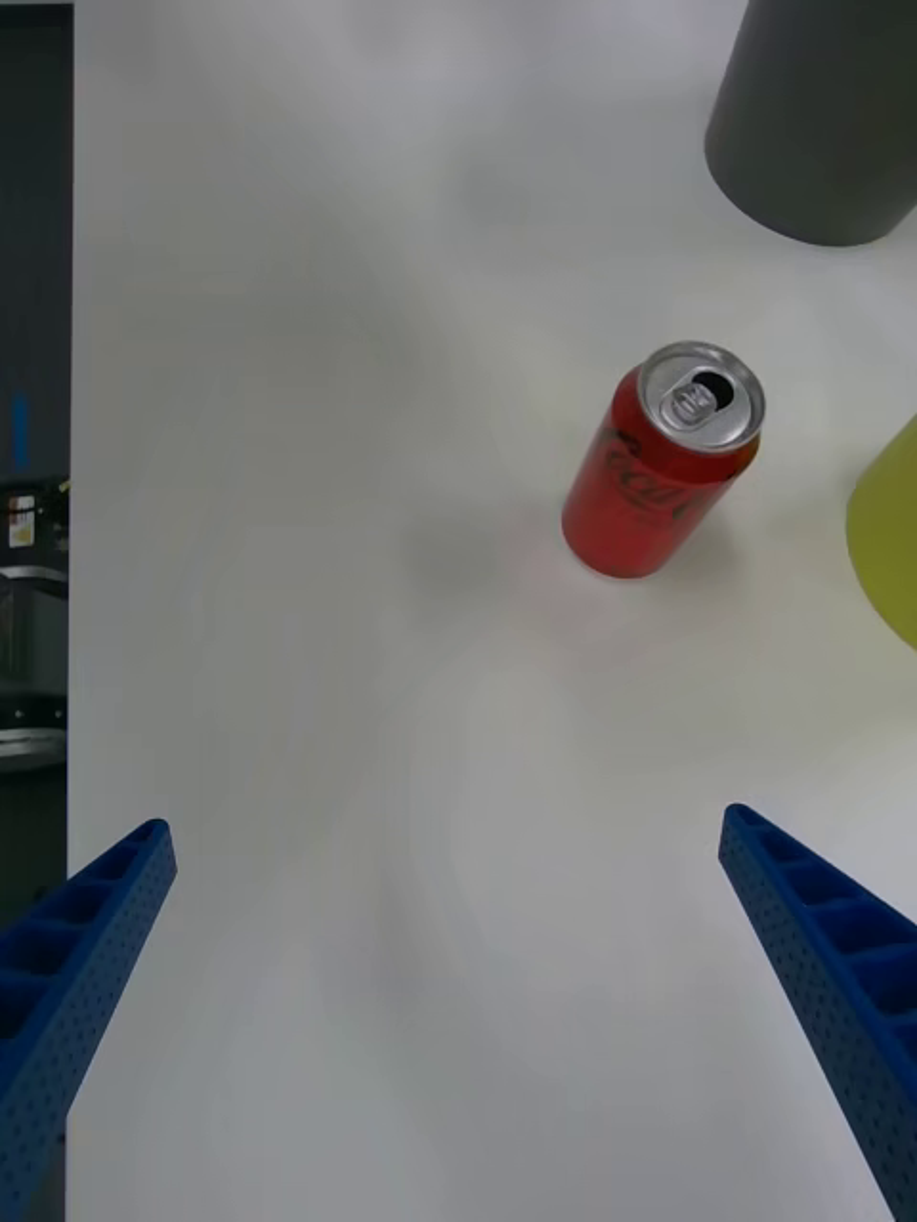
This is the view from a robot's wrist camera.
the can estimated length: 126 mm
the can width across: 63 mm
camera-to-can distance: 308 mm
